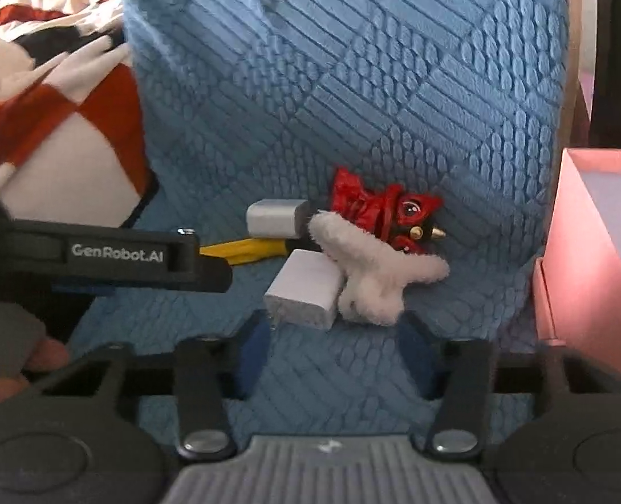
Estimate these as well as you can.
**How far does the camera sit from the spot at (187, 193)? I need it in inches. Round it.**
Approx. 15 in.

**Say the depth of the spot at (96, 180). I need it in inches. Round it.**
Approx. 14 in.

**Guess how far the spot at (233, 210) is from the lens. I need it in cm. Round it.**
Approx. 39 cm.

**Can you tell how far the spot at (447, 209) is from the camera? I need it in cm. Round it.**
Approx. 32 cm.

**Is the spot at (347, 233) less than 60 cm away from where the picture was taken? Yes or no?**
Yes.

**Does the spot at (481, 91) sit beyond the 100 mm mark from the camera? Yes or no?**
Yes.

